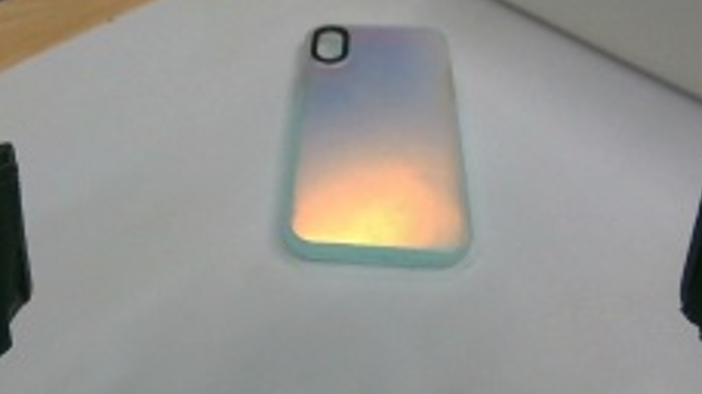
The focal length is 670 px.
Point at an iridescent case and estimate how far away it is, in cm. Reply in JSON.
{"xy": [377, 143], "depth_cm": 29.8}
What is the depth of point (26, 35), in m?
0.408
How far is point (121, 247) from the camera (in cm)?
27.1
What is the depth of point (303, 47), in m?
0.361
